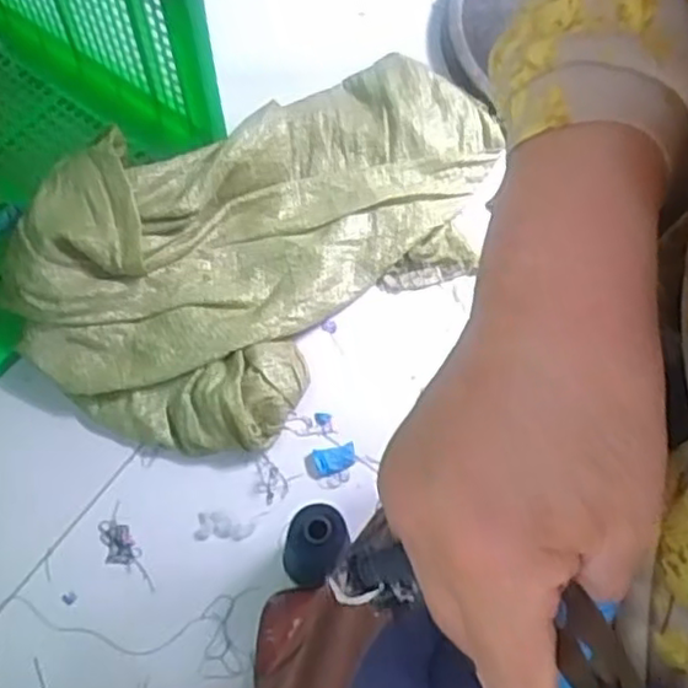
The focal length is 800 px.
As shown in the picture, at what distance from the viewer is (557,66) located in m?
0.269

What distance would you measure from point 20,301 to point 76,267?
6.8cm

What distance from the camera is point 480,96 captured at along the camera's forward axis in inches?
40.16

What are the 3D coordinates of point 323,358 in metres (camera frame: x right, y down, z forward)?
(-0.023, 0.016, 0.884)

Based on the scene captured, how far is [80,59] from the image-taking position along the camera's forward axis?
1016mm

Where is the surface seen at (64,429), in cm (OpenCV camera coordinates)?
(-29.7, 9.1, 83.9)

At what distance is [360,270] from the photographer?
907mm

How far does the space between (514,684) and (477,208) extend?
79.8 cm

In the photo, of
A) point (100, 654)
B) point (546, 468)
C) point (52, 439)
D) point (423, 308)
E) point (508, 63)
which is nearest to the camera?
point (546, 468)

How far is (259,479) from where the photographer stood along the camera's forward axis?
82.0cm

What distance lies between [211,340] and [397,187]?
30.1 cm

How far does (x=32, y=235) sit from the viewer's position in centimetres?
80.9

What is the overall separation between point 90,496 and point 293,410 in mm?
227

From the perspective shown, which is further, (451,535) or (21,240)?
(21,240)

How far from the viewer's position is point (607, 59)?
0.257 metres

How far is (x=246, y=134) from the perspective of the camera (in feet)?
3.028

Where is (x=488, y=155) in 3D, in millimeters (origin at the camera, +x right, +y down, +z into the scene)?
(176, -231, 980)

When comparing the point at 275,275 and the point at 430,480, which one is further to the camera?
the point at 275,275

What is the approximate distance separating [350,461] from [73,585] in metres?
0.299

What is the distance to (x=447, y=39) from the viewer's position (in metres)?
1.097

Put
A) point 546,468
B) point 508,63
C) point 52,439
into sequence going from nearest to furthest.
point 546,468, point 508,63, point 52,439

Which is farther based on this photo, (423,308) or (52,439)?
(423,308)

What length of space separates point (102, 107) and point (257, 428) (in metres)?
0.509
